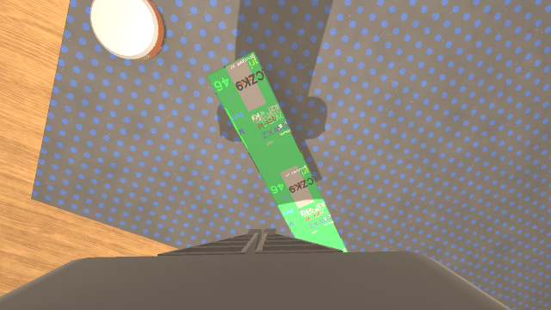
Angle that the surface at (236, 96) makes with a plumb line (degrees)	90
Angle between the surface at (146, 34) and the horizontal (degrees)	0
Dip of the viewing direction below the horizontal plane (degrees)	71
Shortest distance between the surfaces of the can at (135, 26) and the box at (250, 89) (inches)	4.4
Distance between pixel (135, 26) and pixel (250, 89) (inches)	10.2
